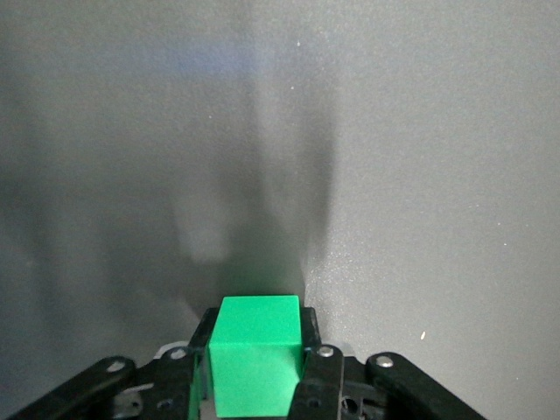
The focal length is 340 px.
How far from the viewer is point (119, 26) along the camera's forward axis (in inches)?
4.79

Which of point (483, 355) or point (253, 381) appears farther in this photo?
point (483, 355)

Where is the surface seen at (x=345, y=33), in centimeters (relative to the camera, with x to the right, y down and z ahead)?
(2.4, -6.9, 13.0)

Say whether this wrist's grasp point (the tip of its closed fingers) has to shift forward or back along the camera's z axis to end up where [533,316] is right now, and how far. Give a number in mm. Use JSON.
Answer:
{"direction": "forward", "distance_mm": 19}

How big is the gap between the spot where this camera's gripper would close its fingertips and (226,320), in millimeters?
37

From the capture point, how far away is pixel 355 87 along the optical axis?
13.6 centimetres

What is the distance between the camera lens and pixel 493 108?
0.144 m

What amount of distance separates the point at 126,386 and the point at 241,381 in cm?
3.9

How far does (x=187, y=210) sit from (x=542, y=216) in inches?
6.62

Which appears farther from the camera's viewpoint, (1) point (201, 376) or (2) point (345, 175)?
(2) point (345, 175)

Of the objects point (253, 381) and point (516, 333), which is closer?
point (253, 381)

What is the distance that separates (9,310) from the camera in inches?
6.00

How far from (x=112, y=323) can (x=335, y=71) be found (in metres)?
0.151

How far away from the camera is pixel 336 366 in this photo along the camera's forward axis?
0.359 ft

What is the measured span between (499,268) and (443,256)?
32 mm

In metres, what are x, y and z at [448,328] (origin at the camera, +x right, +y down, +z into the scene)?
(0.089, 0.061, 0.180)

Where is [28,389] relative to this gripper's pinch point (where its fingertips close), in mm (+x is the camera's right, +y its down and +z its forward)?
(-115, 25, 2)

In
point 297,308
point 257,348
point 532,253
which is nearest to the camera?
point 257,348

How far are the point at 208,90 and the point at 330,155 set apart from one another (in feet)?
0.183

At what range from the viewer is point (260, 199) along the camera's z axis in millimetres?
147

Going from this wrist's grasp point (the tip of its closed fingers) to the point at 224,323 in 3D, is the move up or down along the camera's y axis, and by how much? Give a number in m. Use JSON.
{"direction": "up", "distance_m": 0.019}

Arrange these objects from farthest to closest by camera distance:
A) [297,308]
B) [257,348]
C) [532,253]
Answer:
[532,253] > [297,308] > [257,348]

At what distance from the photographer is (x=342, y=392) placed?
0.101 m

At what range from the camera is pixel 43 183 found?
0.136 metres

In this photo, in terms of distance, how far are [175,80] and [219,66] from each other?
0.057 ft

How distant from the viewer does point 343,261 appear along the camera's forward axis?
16.1 cm

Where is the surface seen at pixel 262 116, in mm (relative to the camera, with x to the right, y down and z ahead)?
(-8, -39, 137)
